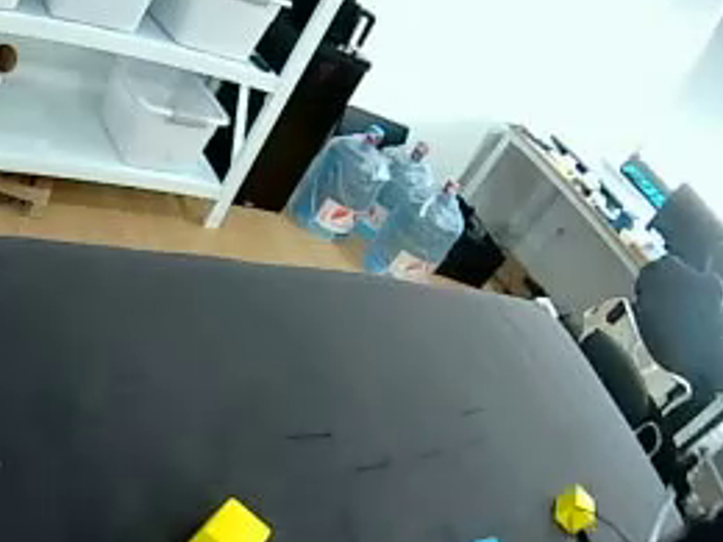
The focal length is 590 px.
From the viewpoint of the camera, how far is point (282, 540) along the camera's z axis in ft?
1.070

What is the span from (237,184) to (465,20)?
1.321 metres

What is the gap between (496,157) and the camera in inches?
118.05

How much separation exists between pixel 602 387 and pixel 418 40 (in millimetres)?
1902

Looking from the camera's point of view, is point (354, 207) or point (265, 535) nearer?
point (265, 535)

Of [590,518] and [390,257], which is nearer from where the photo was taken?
[590,518]

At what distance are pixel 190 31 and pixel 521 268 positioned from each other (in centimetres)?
259.8

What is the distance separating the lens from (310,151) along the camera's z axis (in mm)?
2135

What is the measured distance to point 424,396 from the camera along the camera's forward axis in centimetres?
53.5

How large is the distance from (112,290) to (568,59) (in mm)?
2968

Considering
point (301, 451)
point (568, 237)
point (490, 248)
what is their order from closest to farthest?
1. point (301, 451)
2. point (490, 248)
3. point (568, 237)

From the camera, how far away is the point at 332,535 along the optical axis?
0.352 m

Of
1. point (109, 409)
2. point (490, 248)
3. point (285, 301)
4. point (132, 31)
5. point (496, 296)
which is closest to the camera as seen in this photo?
point (109, 409)

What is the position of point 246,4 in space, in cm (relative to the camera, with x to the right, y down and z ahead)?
(-26.4, -73.0, 145.9)

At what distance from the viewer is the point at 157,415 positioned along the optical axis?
338mm

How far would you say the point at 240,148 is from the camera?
1.843m

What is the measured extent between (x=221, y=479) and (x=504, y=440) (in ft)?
1.105

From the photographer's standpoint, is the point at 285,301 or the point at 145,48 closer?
the point at 285,301

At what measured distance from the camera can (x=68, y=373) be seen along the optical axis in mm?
318

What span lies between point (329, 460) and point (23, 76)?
1.851 meters

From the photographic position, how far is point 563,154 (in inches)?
115.72

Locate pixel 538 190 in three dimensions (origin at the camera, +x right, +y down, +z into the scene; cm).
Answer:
(105.7, -48.2, 333.1)

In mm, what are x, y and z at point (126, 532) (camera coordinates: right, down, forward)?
(-118, 138, 267)
